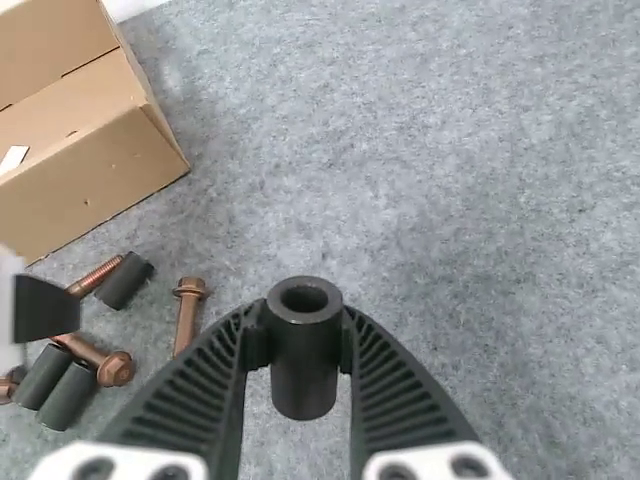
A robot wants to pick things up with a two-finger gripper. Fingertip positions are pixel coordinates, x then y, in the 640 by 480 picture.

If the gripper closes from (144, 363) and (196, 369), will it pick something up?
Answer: No

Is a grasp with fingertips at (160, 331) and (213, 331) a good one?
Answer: Yes

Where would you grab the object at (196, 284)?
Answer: [[153, 296], [229, 308]]

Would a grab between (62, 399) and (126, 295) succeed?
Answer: No

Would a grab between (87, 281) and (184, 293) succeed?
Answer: No

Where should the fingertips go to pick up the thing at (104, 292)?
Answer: [[77, 327], [178, 240]]

